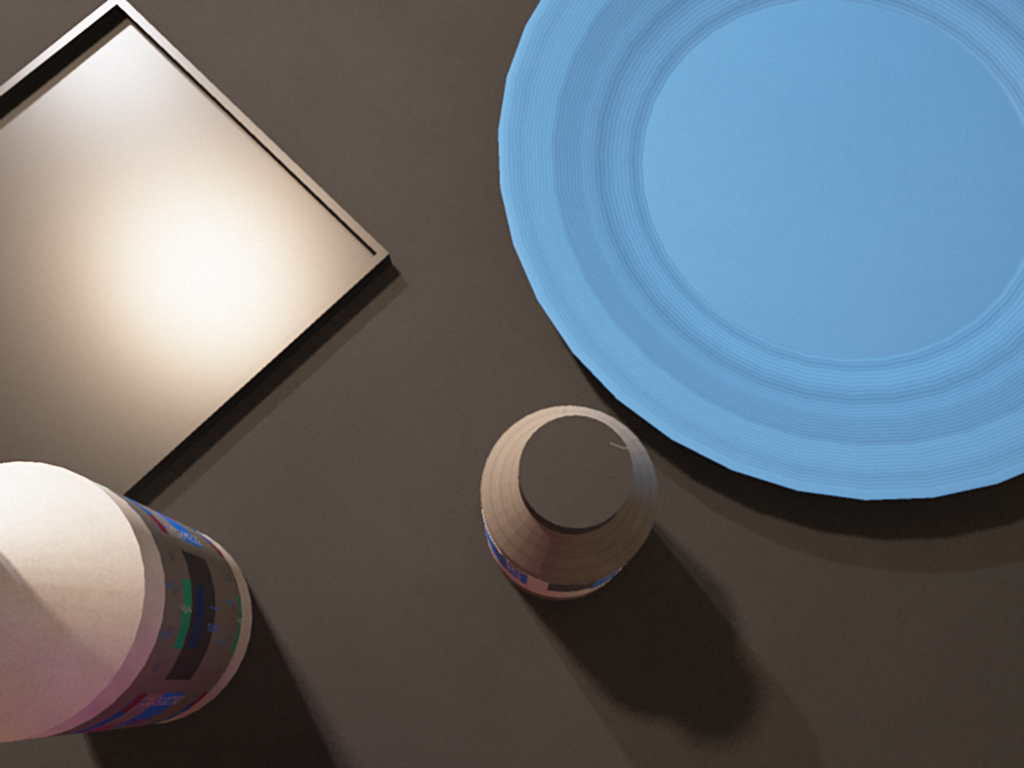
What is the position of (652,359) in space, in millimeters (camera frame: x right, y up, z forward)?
(50, 9, 385)

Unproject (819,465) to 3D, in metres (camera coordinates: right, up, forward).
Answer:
(0.105, -0.028, 0.371)

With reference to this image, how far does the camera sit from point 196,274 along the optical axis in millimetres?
407

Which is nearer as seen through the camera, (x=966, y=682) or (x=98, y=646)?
(x=98, y=646)

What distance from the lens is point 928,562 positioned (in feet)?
1.252

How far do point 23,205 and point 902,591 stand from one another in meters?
0.355

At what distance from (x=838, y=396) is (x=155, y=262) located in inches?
10.13

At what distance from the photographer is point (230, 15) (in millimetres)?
440

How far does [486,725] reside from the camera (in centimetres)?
36.7

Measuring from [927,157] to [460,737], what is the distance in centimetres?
27.8

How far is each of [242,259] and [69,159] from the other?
81 mm

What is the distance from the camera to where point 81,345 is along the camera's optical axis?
1.311ft

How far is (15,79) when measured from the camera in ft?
1.380

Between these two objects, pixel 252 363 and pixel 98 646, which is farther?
pixel 252 363

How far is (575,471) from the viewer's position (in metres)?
0.283

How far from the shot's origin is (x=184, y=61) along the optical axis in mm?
423

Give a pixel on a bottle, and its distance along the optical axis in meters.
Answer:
[567,501], 0.281 meters

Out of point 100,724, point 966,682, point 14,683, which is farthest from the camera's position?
point 966,682
